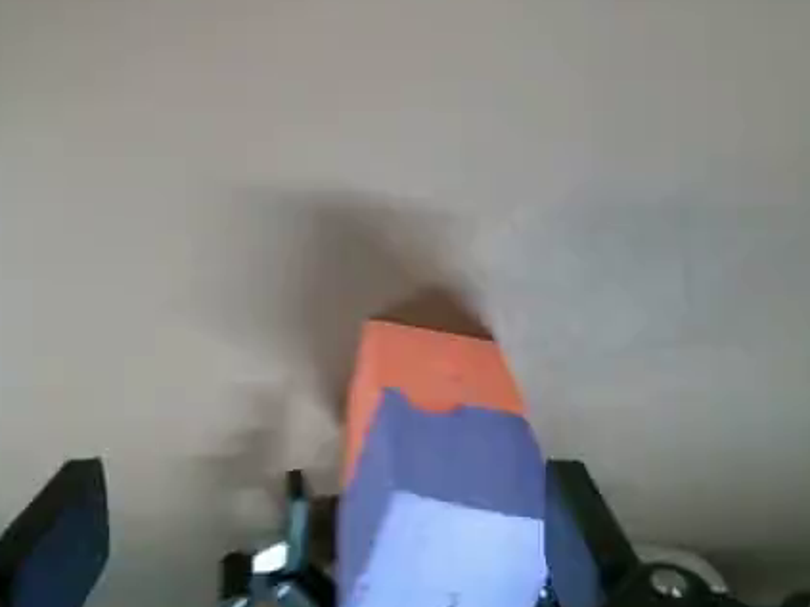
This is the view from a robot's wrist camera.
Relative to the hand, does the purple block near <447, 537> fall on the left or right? right
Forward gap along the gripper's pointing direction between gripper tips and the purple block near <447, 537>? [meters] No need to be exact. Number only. 0.08
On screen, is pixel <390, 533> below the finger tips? yes
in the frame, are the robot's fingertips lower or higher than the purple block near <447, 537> higher
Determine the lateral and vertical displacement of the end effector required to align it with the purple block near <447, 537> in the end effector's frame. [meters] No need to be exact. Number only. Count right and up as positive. [0.03, -0.07]
